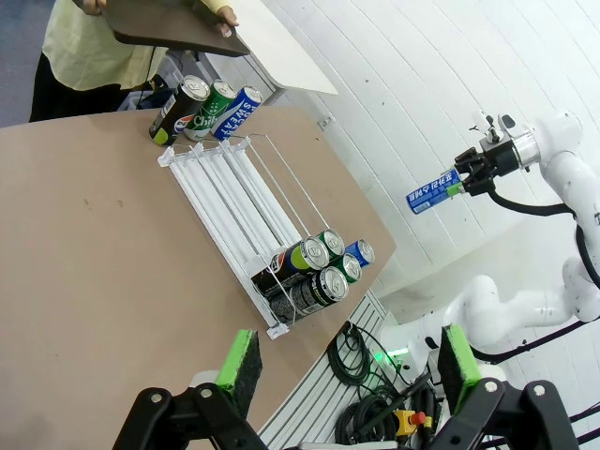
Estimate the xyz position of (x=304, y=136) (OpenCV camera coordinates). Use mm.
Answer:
(15, -290, 1032)

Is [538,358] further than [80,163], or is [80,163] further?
[538,358]

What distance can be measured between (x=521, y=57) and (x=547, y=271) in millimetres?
1255

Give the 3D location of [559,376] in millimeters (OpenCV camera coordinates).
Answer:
(1789, 1011, 1689)

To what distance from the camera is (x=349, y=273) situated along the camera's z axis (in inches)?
22.10

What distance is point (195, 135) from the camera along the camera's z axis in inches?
25.13

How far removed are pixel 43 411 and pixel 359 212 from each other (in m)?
0.950

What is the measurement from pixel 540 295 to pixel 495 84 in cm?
143.0

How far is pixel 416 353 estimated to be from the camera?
95.1 cm

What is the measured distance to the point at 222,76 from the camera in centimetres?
244.2

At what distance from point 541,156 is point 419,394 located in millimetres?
848

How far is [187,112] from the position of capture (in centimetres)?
53.9

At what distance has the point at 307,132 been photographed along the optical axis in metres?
1.057

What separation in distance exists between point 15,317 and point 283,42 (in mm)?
1558

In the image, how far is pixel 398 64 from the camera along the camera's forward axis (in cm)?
184.0

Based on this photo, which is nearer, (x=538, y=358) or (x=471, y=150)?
(x=471, y=150)

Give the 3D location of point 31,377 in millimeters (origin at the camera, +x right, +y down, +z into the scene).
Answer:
(-301, 166, 269)

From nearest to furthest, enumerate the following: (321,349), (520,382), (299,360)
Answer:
(299,360), (321,349), (520,382)

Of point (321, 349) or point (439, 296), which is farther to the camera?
point (439, 296)

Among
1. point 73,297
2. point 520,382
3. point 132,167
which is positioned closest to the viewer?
point 73,297

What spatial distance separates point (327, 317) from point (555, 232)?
5.433 feet

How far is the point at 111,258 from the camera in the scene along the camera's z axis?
42.1 centimetres

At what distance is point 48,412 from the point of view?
0.263 metres
